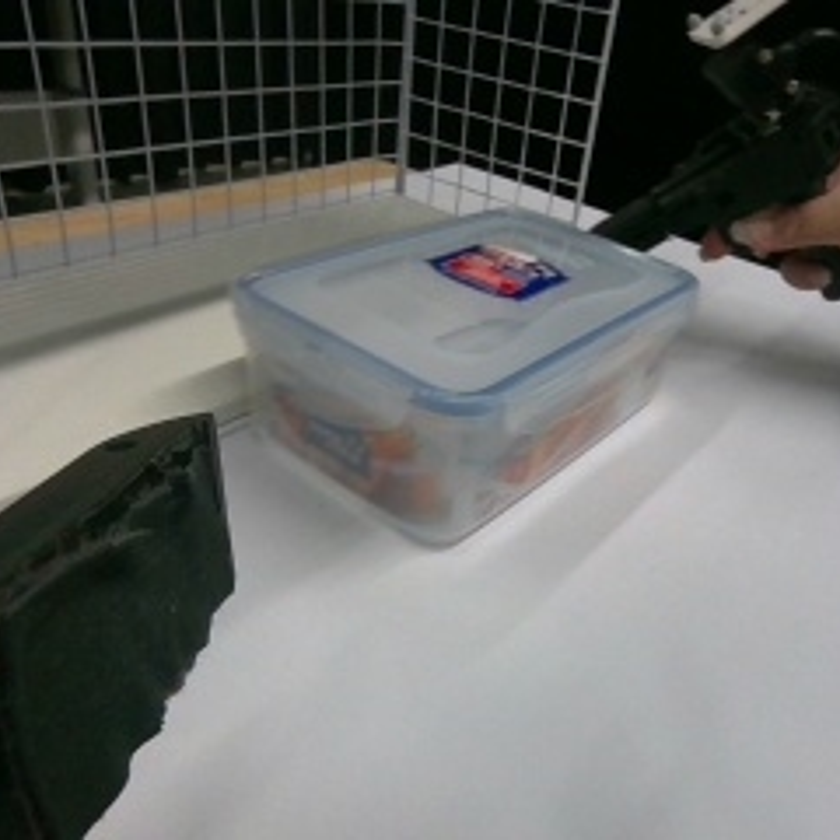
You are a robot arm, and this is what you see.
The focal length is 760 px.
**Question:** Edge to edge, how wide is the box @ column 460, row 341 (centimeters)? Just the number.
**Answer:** 19.1

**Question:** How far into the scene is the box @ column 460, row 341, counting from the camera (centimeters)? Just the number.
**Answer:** 27.4

